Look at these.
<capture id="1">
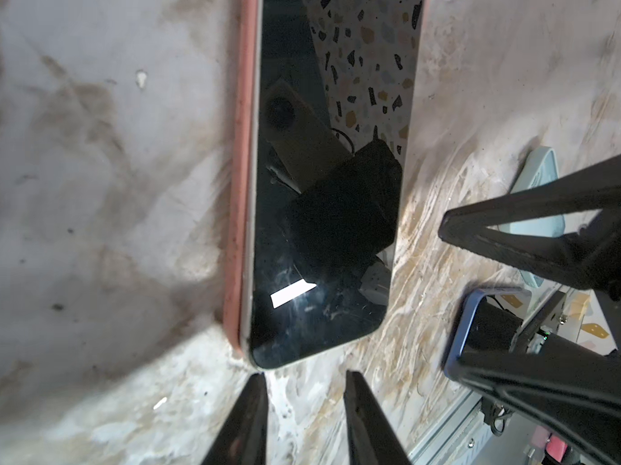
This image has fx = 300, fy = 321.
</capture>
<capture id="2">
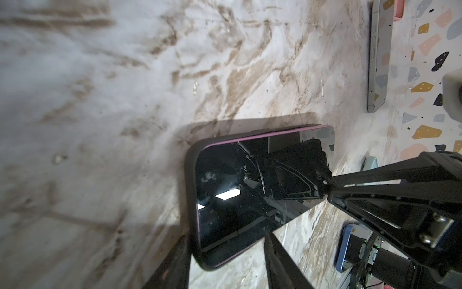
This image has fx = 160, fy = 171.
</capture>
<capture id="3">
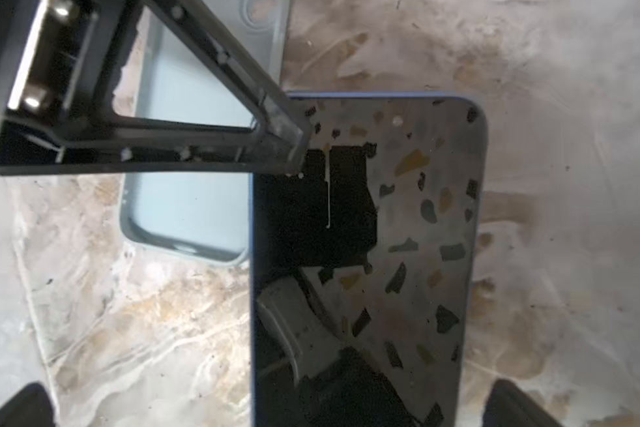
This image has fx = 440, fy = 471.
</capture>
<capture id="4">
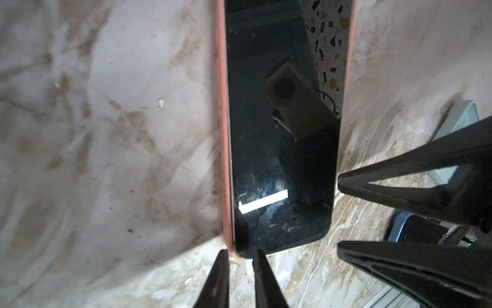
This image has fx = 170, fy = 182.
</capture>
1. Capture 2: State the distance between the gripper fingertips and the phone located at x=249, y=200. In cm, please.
3 centimetres
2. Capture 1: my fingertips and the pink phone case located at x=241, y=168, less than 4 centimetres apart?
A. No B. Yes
A
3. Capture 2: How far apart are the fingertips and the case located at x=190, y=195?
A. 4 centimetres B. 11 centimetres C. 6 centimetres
A
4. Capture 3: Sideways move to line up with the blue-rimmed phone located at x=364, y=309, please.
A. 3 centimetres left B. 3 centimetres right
B
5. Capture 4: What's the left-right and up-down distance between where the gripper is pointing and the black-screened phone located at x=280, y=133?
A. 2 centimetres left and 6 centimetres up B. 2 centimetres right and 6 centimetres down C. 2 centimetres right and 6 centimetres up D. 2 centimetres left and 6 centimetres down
C
